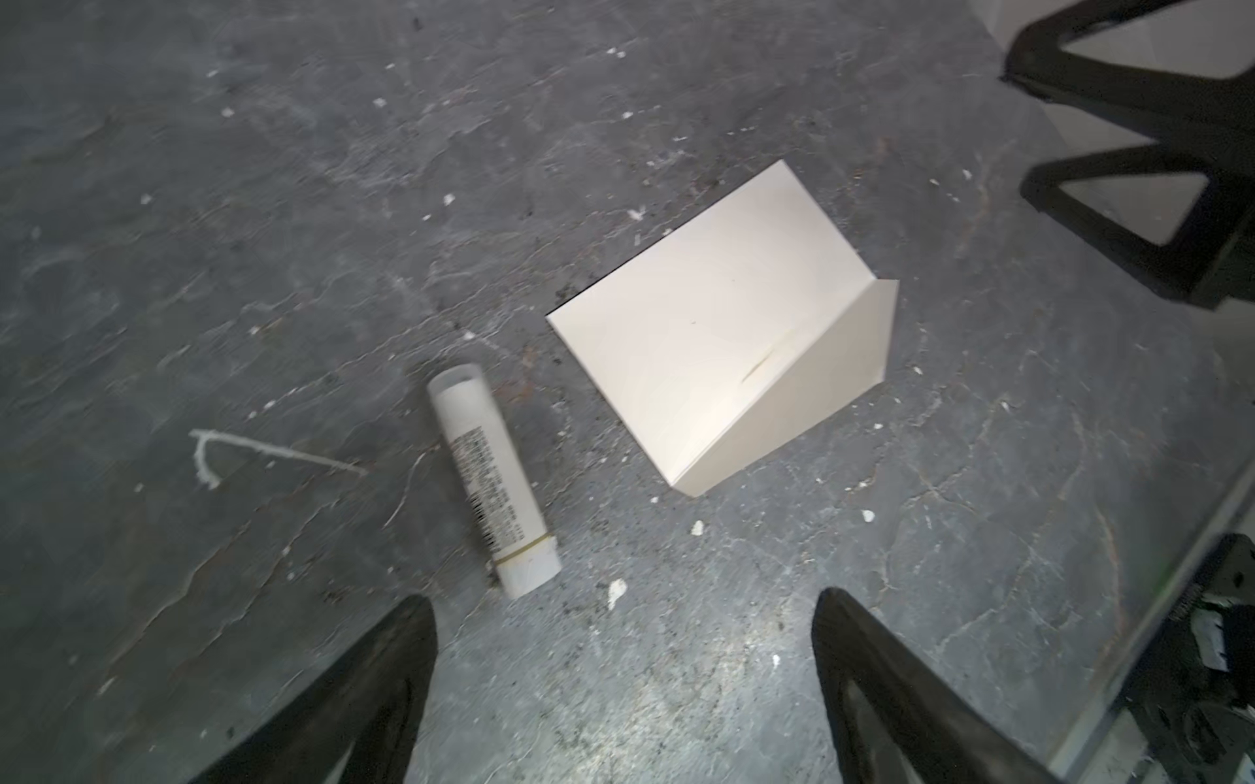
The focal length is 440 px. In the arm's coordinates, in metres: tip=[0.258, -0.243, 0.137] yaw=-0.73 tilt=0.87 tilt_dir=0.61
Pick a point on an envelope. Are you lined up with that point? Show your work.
Envelope: pixel (719, 326)
Where the gripper would land if it went straight down: (554, 587)
Error right in the image: about 0.095 m
Error up in the image: about 0.138 m
Image right, in the arm's axes = (cos(yaw), sin(yaw)) = (cos(-0.73), sin(-0.73)) = (0.745, -0.667)
Image up, in the arm's axes = (-sin(yaw), cos(yaw)) = (0.667, 0.745)
Move = error right * image right + error up * image up = 0.095 * (0.745, -0.667) + 0.138 * (0.667, 0.745) = (0.163, 0.039) m
Goal = tip + move = (0.258, -0.243) + (0.163, 0.039) = (0.421, -0.204) m
Distance to move = sqrt(0.163^2 + 0.039^2) = 0.168 m
Lined up (within 0.02 m)? 0.168 >= 0.02, so no
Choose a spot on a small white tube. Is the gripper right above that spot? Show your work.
Small white tube: pixel (493, 475)
Where the gripper would land if it went straight down: (554, 587)
Error right in the image: about -0.032 m
Error up in the image: about 0.044 m
Image right, in the arm's axes = (cos(yaw), sin(yaw)) = (cos(-0.73), sin(-0.73)) = (0.745, -0.667)
Image up, in the arm's axes = (-sin(yaw), cos(yaw)) = (0.667, 0.745)
Move = error right * image right + error up * image up = -0.032 * (0.745, -0.667) + 0.044 * (0.667, 0.745) = (0.006, 0.054) m
Goal = tip + move = (0.258, -0.243) + (0.006, 0.054) = (0.264, -0.189) m
Distance to move = sqrt(0.006^2 + 0.054^2) = 0.054 m
Lined up (within 0.02 m)? 0.054 >= 0.02, so no
